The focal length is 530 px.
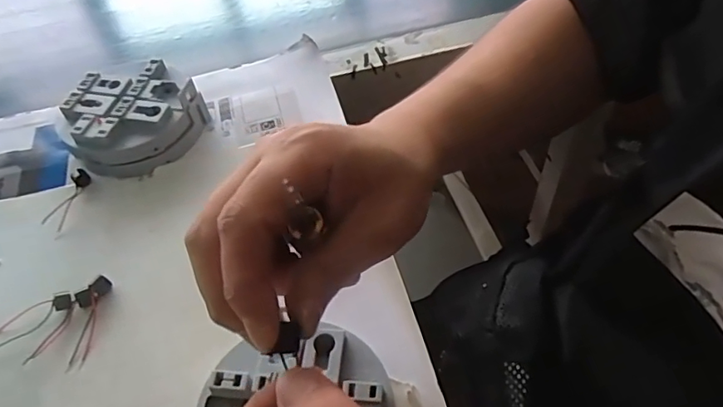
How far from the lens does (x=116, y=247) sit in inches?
14.25

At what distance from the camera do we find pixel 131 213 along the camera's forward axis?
0.383m

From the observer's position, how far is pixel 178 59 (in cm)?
102.2

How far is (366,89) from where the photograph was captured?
0.492 m

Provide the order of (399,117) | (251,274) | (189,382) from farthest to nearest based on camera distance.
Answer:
(189,382), (399,117), (251,274)

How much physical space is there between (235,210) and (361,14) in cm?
105.7

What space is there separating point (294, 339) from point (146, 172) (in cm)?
26.3

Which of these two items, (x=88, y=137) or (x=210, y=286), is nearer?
(x=210, y=286)

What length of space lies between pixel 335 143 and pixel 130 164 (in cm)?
24.9

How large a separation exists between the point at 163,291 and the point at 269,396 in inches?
7.02

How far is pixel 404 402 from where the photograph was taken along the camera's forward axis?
29.1 cm

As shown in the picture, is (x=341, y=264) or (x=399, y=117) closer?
(x=341, y=264)

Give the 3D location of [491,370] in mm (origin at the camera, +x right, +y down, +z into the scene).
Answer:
(89, 114, 362)

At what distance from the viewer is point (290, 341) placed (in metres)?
0.198

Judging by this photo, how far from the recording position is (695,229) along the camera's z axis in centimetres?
24.6

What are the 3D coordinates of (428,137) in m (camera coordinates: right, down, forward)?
(0.033, -0.032, 0.259)

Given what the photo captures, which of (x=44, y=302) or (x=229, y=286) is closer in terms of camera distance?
(x=229, y=286)

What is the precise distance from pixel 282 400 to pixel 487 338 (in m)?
0.224

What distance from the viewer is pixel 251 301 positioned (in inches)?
7.39

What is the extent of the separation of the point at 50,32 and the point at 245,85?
23.15 inches

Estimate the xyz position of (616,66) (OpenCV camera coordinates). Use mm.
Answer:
(166, -89, 345)

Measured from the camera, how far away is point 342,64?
1.577ft

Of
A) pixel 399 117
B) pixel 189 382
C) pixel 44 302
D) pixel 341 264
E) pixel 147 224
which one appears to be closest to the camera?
pixel 341 264
